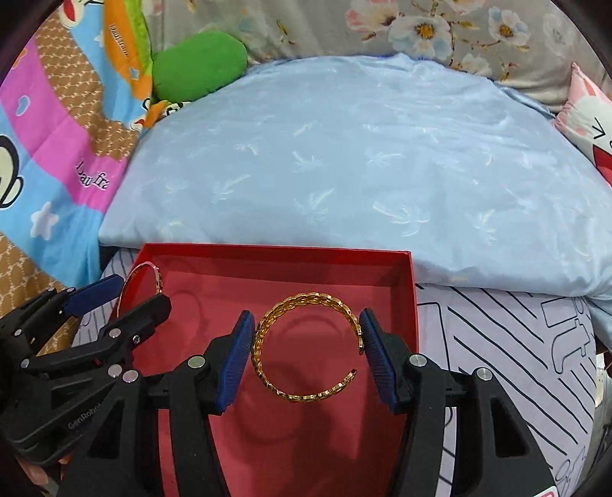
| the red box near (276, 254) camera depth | 17.4 centimetres. |
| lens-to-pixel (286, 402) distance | 14.7 centimetres. |
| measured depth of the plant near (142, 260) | Not visible. |
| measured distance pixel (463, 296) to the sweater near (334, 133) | Not in the image. |
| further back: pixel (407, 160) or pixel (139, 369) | Pixel (407, 160). |
